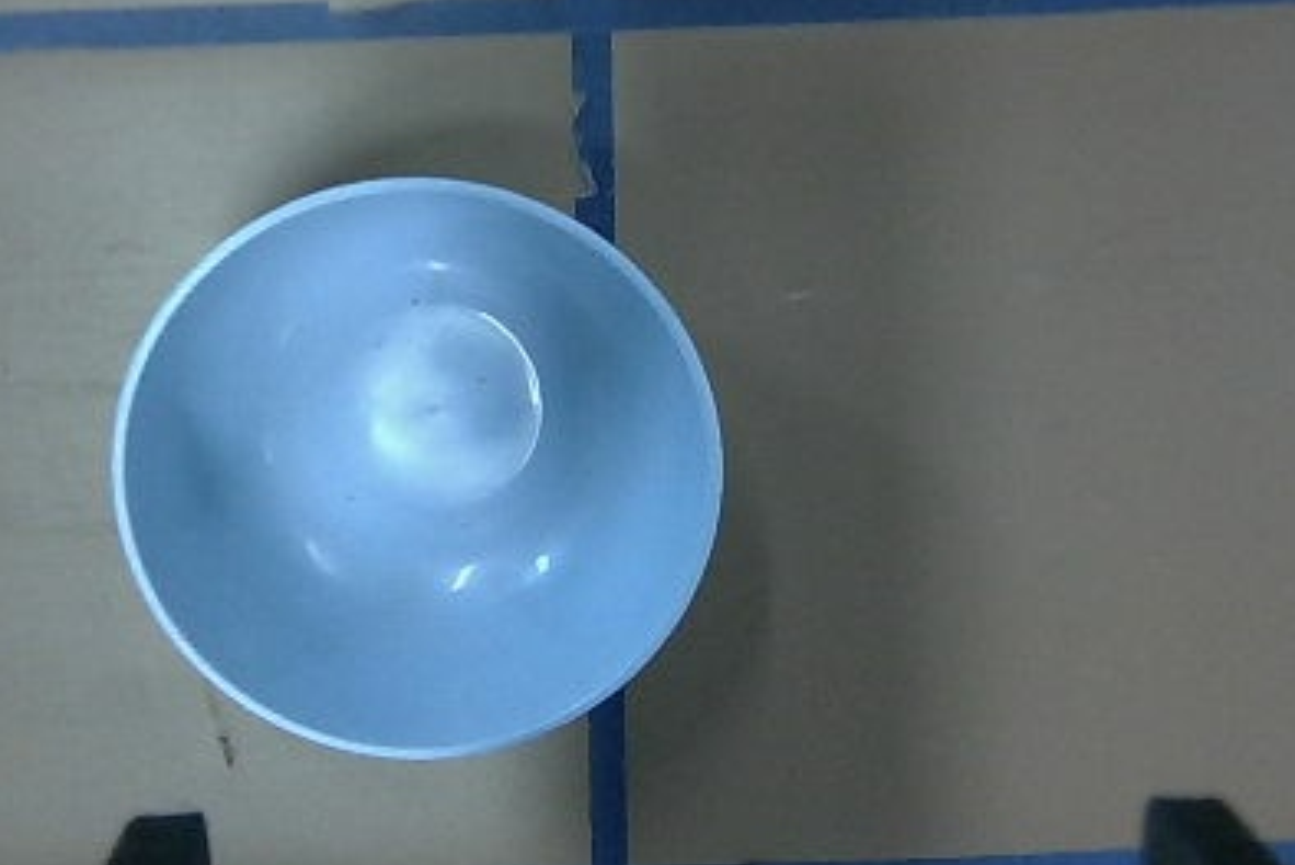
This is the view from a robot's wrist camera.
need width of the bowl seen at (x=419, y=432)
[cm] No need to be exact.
14 cm
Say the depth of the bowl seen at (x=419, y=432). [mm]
397 mm
